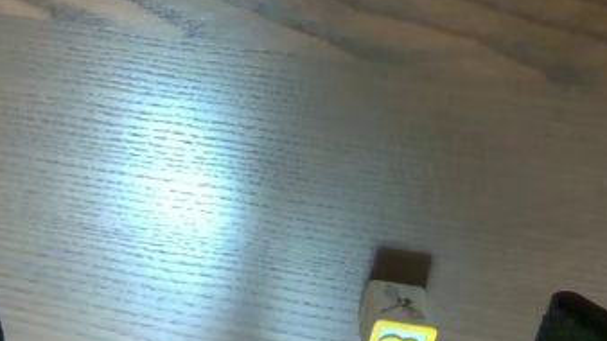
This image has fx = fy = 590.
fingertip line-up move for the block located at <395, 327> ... 62 millimetres to the right, 136 millimetres down
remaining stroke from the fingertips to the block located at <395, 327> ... 129 millimetres
